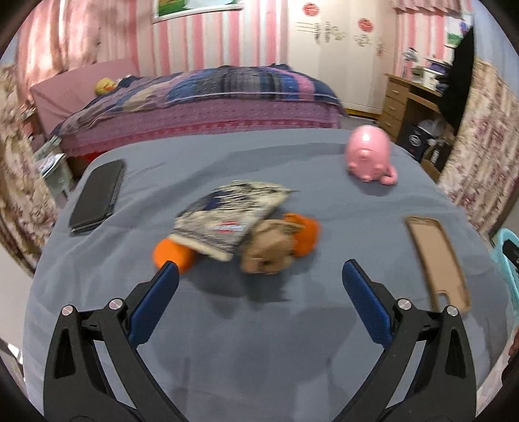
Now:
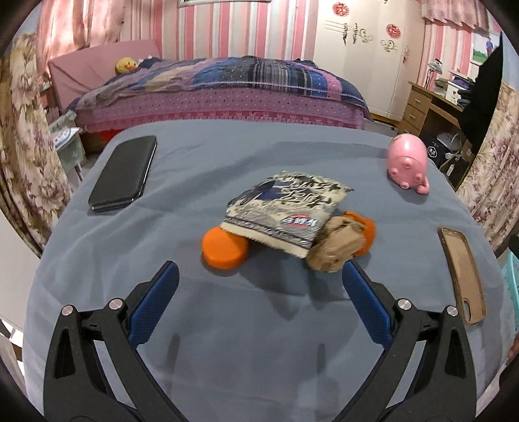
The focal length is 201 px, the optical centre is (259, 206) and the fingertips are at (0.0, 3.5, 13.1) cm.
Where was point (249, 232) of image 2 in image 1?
[188, 241]
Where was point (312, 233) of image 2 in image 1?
[236, 238]
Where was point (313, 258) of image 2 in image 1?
[243, 261]
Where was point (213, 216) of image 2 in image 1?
[168, 228]
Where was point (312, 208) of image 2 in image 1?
[242, 214]
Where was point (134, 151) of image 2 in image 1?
[106, 175]
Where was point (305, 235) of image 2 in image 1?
[228, 240]
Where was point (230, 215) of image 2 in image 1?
[176, 227]
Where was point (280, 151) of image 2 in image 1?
[233, 160]
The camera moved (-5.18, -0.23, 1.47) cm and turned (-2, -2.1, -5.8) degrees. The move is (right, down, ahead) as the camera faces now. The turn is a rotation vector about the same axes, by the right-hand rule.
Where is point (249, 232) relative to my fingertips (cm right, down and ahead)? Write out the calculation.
Same point in image 1: (188, 241)
Lens distortion: too large to triangulate
Depth by eye: about 15.9 cm
Right of the camera = (x - centre x) * depth / focal length = (249 - 259) * 15.9 / 201 = -0.8 cm
Down from the camera = (y - centre y) * depth / focal length = (232 - 206) * 15.9 / 201 = 2.1 cm
From the fingertips = (right, down, depth) - fingertips = (-0.8, 2.1, 15.9) - (0.0, 3.5, 13.1) = (-0.8, -1.4, 2.8) cm
Between the fingers? no
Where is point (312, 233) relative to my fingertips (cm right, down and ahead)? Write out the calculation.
Same point in image 1: (236, 238)
Lens distortion: small
With the camera's turn undone = (236, 238) rotated by (2, 2.1, 5.8) degrees = (241, 229)
Disparity in x = 241 - 312 = -71 px
Pixels from centre = 241 - 259 = -18 px
Depth = (focal length * move right - pixels from centre * move ahead) / disparity = (201 * (-5.18) - (-18) * 1.47) / (-71) = (-1041.18 - (-26.46)) / (-71) = -1014.72 / (-71) = 14.3 cm
Right of the camera: about 3.9 cm
Down from the camera: about 2.0 cm
From the fingertips = (right, down, depth) - fingertips = (3.9, 2.0, 14.3) - (0.0, 3.5, 13.1) = (3.9, -1.5, 1.2) cm
Between the fingers? maybe
